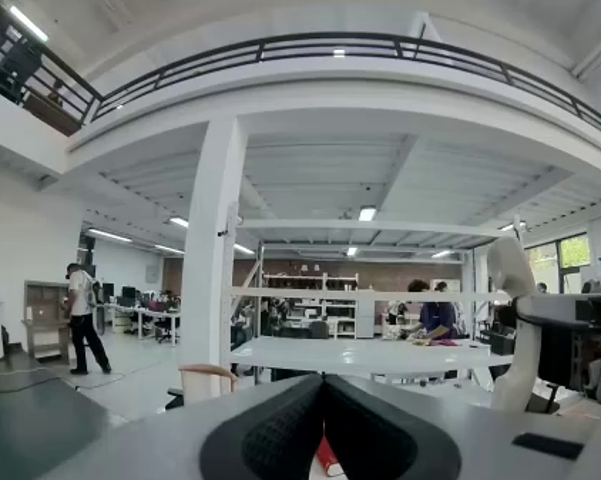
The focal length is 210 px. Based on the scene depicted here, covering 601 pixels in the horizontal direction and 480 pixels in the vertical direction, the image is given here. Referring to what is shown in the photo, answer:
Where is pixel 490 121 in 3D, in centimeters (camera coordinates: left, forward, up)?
(-137.5, 117.2, 94.1)

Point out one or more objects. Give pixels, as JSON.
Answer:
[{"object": "book", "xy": [328, 456]}]

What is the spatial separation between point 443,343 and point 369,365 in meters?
0.81

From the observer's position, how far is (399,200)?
10.309 feet

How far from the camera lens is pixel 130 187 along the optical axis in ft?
9.79

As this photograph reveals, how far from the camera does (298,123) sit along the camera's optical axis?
1534 mm

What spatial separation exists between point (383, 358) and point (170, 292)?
5119 mm

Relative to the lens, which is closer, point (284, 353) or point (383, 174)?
point (284, 353)

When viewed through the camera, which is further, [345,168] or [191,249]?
[345,168]

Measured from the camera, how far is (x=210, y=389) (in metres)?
1.05

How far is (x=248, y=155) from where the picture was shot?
7.836ft

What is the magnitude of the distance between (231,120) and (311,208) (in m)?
2.44

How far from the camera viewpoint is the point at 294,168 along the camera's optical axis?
2.64m

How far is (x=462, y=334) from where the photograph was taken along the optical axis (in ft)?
5.59

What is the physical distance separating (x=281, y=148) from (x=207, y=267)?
1.57 meters

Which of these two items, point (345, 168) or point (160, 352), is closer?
point (345, 168)

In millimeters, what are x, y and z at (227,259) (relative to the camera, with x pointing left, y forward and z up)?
(468, 1338, -121)

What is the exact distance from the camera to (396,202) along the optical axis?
325.0 cm
